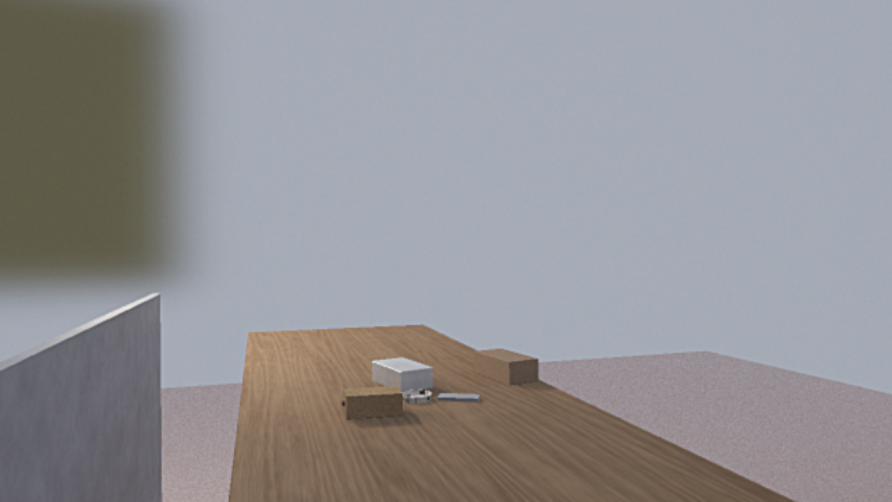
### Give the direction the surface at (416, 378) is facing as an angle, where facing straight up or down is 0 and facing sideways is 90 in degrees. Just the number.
90

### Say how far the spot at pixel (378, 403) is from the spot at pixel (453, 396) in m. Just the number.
0.148

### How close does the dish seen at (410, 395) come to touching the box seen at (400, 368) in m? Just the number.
0.023

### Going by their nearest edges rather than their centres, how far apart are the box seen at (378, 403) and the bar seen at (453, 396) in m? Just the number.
0.073

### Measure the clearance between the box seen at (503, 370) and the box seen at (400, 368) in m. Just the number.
0.130

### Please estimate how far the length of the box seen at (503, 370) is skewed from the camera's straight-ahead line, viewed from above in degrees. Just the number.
28

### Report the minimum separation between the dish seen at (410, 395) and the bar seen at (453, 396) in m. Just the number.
0.012

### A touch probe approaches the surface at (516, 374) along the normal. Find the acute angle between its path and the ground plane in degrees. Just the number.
0

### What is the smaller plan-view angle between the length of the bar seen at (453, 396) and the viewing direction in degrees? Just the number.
81

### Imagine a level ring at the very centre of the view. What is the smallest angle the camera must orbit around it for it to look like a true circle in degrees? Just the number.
89

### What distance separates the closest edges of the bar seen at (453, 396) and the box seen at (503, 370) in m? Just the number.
0.104

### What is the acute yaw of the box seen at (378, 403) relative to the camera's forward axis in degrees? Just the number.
78

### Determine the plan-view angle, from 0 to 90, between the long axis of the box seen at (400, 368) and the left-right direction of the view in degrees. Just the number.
58

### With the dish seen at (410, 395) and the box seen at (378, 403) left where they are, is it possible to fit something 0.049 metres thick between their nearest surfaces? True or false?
False.

